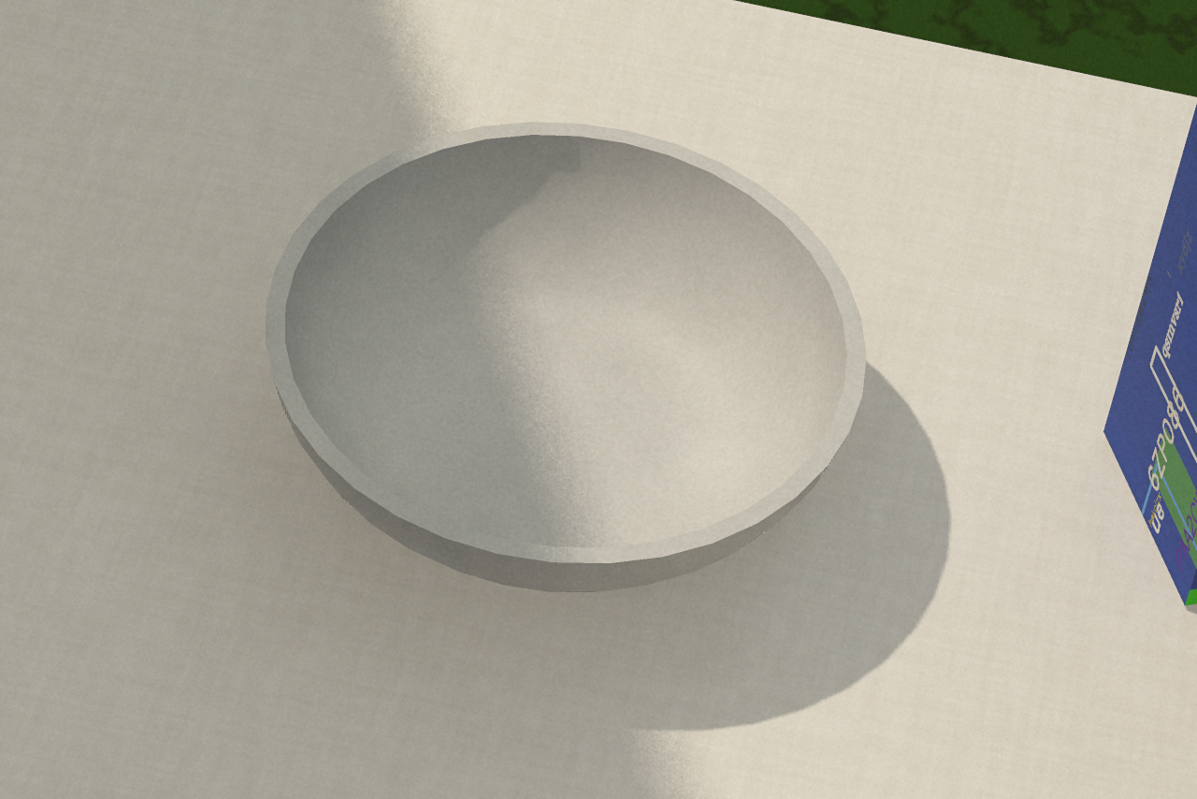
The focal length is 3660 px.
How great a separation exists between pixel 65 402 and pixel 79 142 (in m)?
0.059

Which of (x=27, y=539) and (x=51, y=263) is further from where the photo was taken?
(x=51, y=263)

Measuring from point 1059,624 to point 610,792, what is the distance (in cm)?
7.9

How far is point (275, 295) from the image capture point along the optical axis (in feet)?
1.845

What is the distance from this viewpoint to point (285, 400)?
1.798 ft

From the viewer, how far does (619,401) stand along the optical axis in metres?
0.586

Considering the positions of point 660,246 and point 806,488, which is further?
point 660,246

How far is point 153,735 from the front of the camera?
1.769ft

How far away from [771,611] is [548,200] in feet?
0.264

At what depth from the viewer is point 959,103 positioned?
25.46 inches

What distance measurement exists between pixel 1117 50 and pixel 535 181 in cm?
53.7

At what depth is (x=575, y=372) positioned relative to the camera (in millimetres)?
590

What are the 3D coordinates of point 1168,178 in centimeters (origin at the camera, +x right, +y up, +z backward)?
(9.9, 3.9, -63.8)

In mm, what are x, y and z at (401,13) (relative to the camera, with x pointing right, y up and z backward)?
(-35, 68, -650)

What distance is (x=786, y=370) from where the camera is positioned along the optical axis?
581mm

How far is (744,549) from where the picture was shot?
0.573 metres

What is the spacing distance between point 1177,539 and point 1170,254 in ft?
0.150

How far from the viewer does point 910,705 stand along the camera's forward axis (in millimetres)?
555

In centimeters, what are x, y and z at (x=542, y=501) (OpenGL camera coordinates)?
(-0.9, -1.6, -57.1)

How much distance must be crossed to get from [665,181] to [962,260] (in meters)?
0.059

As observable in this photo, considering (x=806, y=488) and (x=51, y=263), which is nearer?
(x=806, y=488)
